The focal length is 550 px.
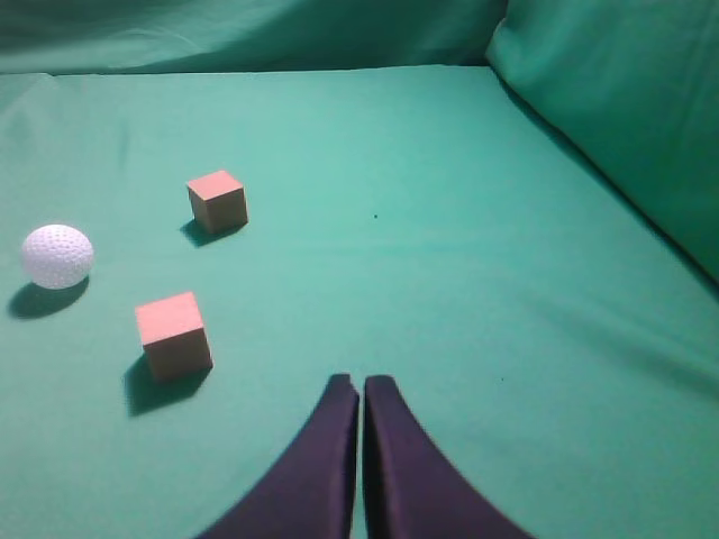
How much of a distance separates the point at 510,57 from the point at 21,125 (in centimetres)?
50.2

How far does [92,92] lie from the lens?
1.969 ft

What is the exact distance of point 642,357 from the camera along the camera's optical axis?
0.295 meters

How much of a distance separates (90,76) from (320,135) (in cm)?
31.3

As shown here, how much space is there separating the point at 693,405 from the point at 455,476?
0.810 feet

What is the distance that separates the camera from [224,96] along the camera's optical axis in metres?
0.588

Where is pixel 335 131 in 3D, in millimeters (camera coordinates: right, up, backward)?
(-25, 110, -517)

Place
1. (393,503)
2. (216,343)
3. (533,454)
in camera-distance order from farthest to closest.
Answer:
(216,343), (533,454), (393,503)

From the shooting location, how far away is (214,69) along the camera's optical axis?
66.5cm

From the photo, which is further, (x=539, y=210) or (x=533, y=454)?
(x=539, y=210)

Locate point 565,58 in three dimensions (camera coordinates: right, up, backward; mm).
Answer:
(178, 167, -487)

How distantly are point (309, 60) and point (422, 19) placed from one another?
0.466 feet

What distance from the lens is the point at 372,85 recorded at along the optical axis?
1.981 ft

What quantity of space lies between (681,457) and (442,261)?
169mm

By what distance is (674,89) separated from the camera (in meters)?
0.358

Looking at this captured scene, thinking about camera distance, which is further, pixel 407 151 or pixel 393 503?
pixel 407 151

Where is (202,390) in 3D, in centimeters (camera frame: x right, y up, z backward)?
(-8.2, -7.3, -28.4)

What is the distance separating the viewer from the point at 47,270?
325mm

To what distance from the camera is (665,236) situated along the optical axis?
0.381 meters

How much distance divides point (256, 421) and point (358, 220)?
0.177 m

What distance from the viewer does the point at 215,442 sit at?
0.854 ft

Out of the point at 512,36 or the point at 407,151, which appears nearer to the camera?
the point at 407,151

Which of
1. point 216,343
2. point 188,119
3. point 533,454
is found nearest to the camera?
point 533,454
